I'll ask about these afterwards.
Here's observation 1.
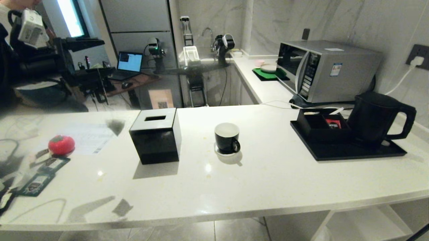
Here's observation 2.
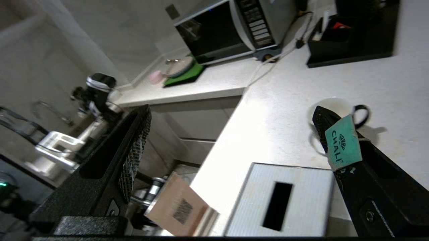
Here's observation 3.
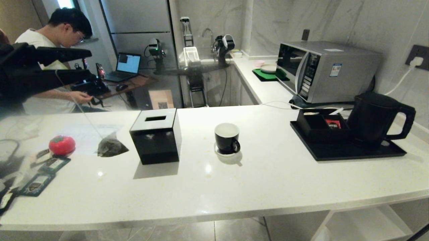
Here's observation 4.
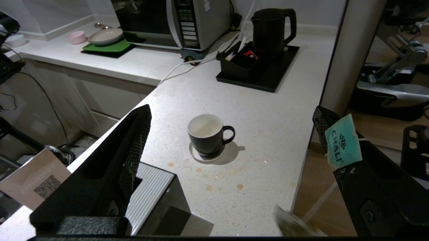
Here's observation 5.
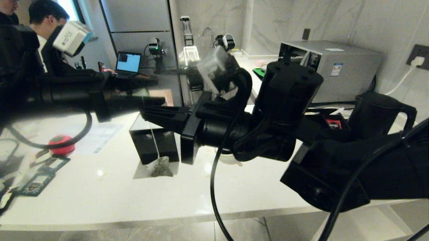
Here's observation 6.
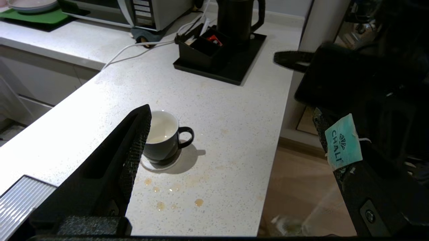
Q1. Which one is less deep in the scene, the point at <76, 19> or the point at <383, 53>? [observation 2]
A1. point at <383, 53>

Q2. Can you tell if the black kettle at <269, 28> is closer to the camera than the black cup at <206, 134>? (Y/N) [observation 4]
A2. N

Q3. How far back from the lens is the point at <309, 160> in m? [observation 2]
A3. 0.50

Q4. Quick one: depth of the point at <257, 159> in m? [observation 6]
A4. 0.50

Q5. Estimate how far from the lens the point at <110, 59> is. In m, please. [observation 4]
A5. 1.13

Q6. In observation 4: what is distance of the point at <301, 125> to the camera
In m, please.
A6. 0.64

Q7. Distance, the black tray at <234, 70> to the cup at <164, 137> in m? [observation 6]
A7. 0.39

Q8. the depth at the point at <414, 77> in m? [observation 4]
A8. 1.80

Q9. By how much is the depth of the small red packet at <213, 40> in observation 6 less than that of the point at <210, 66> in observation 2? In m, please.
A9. 0.46

